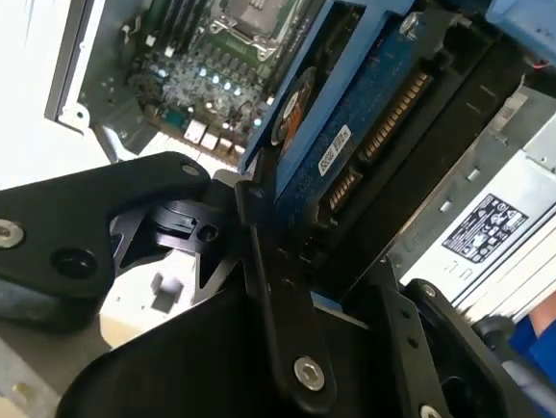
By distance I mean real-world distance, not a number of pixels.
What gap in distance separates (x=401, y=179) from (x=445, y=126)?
1.7 centimetres

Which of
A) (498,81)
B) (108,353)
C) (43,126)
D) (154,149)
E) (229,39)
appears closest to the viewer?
(108,353)

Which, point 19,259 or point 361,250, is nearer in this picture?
point 19,259

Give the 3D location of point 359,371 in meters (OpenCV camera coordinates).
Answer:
(0.018, 0.036, 0.084)

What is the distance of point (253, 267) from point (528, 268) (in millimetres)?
637

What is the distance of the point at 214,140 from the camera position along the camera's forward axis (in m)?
0.43

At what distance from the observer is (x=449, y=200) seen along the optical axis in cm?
35.9

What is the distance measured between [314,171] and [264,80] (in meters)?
0.33

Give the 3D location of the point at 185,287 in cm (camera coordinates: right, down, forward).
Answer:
(-14.3, 12.1, 59.4)

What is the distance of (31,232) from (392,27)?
0.334ft

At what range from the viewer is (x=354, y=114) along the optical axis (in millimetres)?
109

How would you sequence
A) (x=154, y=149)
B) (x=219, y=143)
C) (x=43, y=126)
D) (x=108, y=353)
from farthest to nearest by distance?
(x=219, y=143)
(x=154, y=149)
(x=43, y=126)
(x=108, y=353)

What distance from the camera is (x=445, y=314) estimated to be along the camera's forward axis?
0.11 m

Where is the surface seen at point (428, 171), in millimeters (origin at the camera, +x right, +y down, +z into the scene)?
(38, -9, 95)

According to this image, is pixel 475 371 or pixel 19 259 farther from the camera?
pixel 475 371

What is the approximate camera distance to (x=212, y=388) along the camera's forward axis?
6.5 cm

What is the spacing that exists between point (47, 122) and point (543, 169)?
1.332 ft

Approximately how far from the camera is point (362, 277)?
4.55 inches

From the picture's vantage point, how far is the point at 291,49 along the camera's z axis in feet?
1.33

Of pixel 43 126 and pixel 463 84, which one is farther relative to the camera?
pixel 43 126

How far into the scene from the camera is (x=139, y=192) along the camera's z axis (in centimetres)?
8.9

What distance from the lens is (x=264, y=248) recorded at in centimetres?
9.3

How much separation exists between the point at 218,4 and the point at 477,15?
1.185 ft
